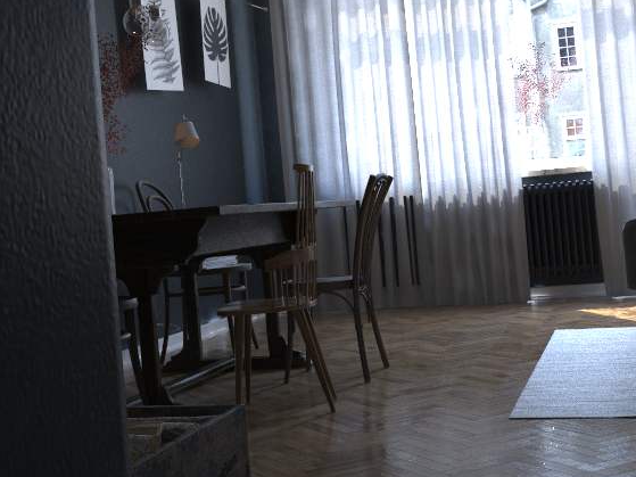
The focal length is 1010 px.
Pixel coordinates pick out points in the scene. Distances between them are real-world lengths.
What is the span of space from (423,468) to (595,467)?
0.42m

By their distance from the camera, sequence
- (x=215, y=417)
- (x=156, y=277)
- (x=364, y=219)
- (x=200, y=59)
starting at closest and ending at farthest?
(x=215, y=417), (x=156, y=277), (x=364, y=219), (x=200, y=59)

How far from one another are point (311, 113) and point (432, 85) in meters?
0.85

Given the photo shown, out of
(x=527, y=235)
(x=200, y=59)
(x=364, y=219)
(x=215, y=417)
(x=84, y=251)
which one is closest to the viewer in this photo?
(x=84, y=251)

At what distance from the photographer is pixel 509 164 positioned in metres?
6.45

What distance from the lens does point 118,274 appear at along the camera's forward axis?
134 inches

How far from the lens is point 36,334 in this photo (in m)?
1.15

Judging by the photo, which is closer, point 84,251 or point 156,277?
point 84,251

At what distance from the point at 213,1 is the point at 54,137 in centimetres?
516

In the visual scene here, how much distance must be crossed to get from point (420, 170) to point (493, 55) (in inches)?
34.5

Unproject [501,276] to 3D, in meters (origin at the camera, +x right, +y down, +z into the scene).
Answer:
(1.18, 0.24, 6.53)

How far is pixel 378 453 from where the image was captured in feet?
9.25

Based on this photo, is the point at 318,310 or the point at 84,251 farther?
the point at 318,310

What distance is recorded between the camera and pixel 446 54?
21.4 ft

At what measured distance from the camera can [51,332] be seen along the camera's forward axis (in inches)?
46.3

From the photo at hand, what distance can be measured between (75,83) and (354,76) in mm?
5586

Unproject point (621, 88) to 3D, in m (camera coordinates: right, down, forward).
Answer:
(1.87, -0.93, 6.23)

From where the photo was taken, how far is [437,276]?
6614mm

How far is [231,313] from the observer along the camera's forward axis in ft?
11.1

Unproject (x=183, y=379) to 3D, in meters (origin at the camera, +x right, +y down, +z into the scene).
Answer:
(-0.54, 0.56, 4.03)

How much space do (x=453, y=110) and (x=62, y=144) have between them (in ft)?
18.0

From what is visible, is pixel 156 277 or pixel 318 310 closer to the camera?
pixel 156 277

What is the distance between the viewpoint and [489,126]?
6497 mm
